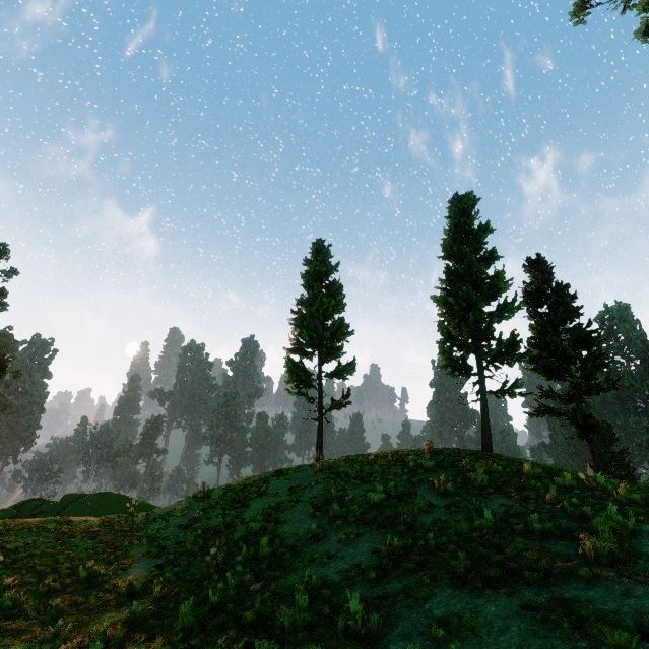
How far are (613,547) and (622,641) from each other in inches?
96.1

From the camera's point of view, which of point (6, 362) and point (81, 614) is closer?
point (81, 614)

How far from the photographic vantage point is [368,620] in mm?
4515

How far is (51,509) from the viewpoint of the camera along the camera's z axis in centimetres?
1756

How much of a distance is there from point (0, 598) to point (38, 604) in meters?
1.10

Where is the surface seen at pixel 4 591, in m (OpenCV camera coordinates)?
(-8.47, 7.08, 8.61)

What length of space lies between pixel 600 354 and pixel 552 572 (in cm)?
2085

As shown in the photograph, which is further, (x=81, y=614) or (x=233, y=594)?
(x=81, y=614)

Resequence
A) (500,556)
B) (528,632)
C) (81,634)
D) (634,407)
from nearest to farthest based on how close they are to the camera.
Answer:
(528,632) < (500,556) < (81,634) < (634,407)

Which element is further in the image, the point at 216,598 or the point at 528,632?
the point at 216,598

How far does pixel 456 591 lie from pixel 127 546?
1276 centimetres

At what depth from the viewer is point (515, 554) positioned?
19.6 feet

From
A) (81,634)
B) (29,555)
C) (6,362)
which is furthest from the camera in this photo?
(6,362)

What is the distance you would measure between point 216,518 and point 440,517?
9516mm

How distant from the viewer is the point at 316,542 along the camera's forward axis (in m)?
9.42

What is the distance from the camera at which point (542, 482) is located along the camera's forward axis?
35.1 feet

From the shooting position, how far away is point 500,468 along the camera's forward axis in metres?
11.8

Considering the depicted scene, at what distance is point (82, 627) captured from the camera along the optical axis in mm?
7257

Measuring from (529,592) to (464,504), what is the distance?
5103 millimetres

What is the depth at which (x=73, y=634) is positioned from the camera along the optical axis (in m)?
6.58

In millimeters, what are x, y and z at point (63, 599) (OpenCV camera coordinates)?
(-6768, 7140, 8432)

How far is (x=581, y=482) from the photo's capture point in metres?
10.9

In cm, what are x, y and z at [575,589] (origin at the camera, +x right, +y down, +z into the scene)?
(351, 371, 455)
